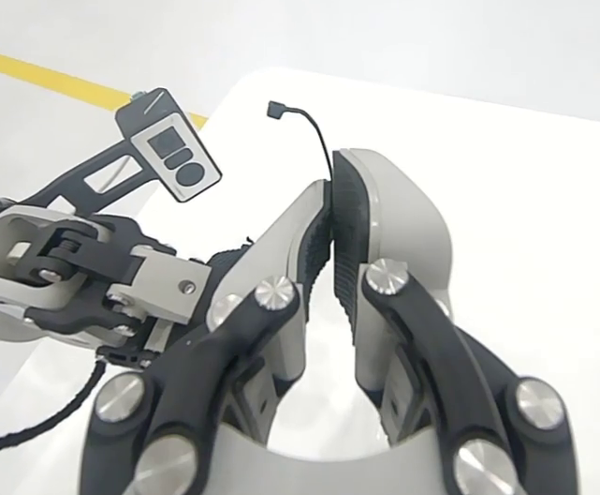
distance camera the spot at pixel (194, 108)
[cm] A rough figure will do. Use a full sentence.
Measured from the camera, the spot at pixel (194, 108) is 156cm away.
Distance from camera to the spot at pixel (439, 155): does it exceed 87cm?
no
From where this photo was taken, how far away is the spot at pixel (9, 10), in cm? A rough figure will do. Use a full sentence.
The distance from the camera to the spot at pixel (9, 10) is 236cm.
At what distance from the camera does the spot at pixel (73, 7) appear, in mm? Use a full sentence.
The camera sees the spot at pixel (73, 7) at a depth of 2174mm.
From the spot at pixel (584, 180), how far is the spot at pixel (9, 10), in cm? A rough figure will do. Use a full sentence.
A straight line from the spot at pixel (584, 180) to the spot at pixel (9, 10) would be 310cm long.
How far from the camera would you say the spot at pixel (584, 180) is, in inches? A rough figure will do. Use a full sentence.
Measured from the camera, the spot at pixel (584, 180) is 13in away.
